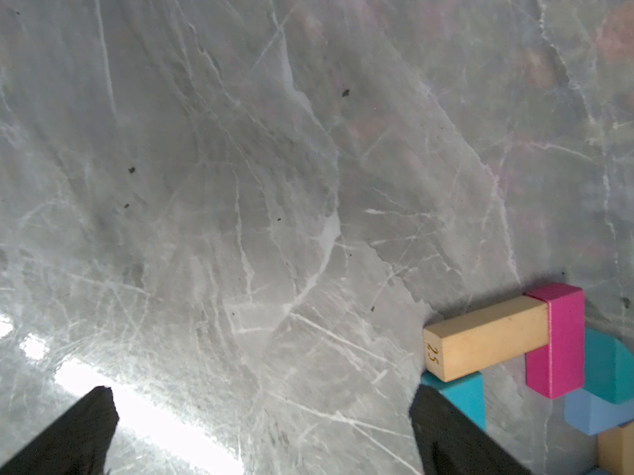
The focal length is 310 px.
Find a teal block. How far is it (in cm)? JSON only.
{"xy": [619, 379], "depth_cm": 18.1}
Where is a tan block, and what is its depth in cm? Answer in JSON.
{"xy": [471, 342], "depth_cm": 17.0}
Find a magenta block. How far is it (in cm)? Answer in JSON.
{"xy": [554, 363], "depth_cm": 18.7}
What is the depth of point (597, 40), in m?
0.191
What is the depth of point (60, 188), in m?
0.125
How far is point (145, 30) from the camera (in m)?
0.127
